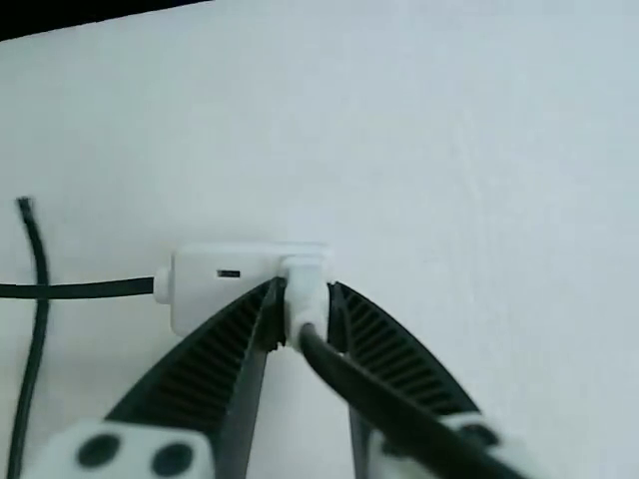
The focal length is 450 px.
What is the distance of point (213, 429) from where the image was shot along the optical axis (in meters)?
0.079

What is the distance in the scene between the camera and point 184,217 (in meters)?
0.211

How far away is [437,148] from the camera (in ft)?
0.679

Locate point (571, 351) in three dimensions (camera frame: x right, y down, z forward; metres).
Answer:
(0.099, 0.046, 0.175)

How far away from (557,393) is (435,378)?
0.108m

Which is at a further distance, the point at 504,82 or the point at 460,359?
the point at 504,82

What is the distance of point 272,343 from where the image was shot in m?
0.121

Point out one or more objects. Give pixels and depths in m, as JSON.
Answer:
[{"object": "white plug", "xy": [302, 283], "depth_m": 0.129}, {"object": "white socket block", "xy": [215, 287], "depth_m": 0.146}]

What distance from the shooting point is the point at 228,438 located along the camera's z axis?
81mm

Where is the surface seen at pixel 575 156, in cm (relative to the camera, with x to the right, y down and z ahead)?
(11.4, -3.3, 19.8)

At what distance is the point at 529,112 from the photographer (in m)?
0.207

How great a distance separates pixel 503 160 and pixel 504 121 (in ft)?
0.064

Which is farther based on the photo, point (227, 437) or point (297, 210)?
point (297, 210)

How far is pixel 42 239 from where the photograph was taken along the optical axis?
0.708ft

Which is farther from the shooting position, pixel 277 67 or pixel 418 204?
pixel 277 67

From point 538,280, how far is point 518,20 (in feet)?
0.423

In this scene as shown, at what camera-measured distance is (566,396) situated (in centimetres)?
17.1

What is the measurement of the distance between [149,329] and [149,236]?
4.3 cm
